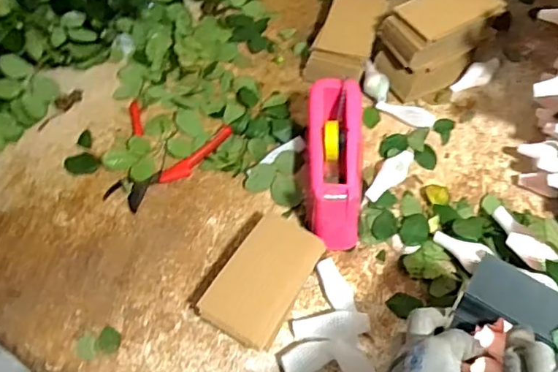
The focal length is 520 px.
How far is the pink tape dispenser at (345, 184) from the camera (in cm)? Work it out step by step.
Opposite edges: (333, 78), (332, 251)
True size: about 22.5 cm
Apparent size = sqrt((333 - 332)^2 + (251 - 78)^2) = 173 px
Depth = focal length * true size / apparent size = 520 * 22.5 / 173 = 67.6 cm
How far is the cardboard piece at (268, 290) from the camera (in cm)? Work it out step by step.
Opposite edges: (295, 221), (224, 332)
True size: about 15.3 cm
Apparent size = sqrt((295 - 224)^2 + (332 - 221)^2) = 132 px
Depth = focal length * true size / apparent size = 520 * 15.3 / 132 = 60.3 cm
